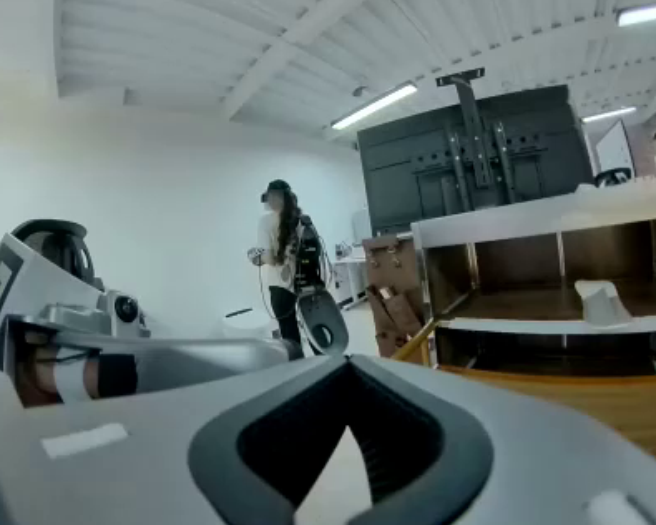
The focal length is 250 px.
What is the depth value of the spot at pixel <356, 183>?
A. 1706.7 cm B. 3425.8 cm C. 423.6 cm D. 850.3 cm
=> C
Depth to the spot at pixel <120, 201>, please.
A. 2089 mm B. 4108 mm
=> A
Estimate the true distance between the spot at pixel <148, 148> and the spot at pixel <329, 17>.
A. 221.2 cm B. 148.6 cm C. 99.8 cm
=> A
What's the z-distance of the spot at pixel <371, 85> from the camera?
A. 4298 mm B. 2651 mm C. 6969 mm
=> B
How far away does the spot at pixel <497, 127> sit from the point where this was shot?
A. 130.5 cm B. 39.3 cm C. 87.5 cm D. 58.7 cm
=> C
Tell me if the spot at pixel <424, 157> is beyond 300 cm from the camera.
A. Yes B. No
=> B
